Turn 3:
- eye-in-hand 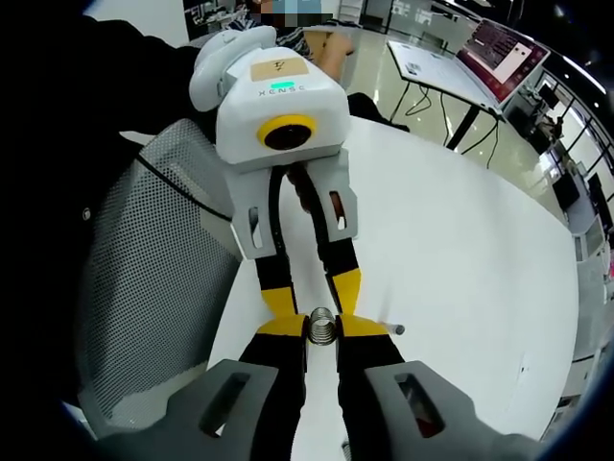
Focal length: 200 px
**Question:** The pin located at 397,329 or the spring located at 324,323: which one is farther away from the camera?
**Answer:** the pin

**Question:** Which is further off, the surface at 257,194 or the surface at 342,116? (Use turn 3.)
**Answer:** the surface at 257,194

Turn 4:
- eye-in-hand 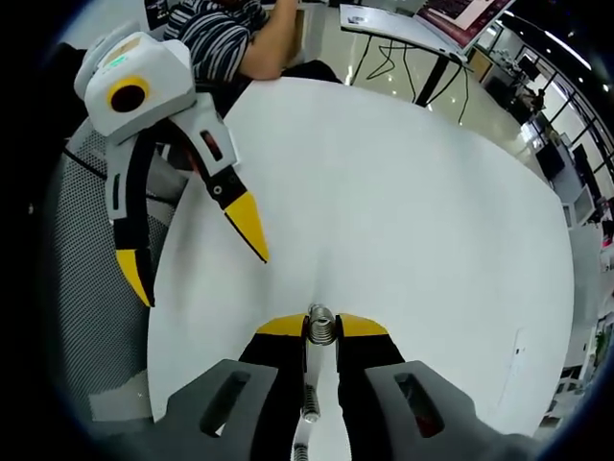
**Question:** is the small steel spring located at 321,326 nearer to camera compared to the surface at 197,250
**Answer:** yes

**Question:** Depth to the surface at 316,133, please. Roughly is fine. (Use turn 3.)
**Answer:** 0.09 m

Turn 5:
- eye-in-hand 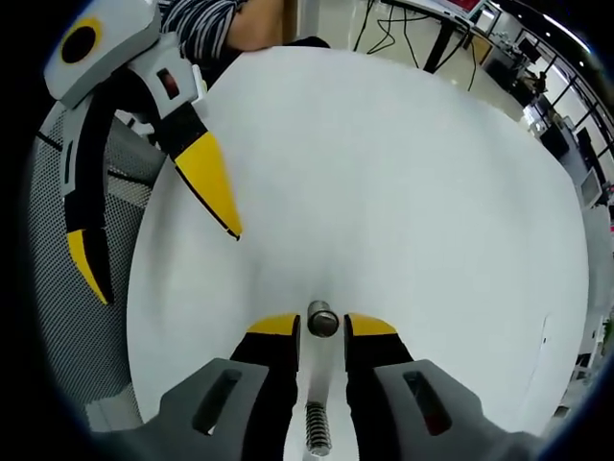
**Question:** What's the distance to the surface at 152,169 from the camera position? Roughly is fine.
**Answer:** 0.17 m

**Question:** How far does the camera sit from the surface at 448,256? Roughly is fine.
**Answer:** 0.16 m

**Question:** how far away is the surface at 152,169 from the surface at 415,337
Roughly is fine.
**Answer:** 0.32 m

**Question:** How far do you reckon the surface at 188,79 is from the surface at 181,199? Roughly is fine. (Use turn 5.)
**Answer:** 0.13 m

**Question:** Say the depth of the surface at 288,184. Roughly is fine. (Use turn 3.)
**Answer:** 0.31 m

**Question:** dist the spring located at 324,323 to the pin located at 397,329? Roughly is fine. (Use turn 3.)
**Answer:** 0.12 m

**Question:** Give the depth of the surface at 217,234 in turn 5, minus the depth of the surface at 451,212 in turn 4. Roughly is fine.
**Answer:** -0.09 m

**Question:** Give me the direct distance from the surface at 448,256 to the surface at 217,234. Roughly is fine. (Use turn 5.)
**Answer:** 0.21 m

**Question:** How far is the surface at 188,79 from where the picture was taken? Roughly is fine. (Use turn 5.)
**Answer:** 0.07 m

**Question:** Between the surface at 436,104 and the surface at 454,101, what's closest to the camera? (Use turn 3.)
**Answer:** the surface at 436,104

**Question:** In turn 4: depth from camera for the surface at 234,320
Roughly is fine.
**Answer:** 0.18 m

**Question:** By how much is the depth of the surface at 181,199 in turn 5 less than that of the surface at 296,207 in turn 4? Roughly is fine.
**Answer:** 0.07 m

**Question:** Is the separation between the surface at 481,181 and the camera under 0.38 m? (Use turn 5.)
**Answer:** yes

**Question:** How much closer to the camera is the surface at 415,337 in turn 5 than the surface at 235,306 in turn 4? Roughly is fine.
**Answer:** 0.05 m

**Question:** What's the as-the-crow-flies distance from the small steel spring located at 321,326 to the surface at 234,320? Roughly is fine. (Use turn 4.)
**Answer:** 0.13 m

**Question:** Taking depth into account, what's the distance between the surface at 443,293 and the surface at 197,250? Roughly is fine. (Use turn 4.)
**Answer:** 0.30 m

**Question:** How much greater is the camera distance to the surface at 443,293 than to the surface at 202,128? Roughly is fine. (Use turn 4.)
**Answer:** 0.10 m

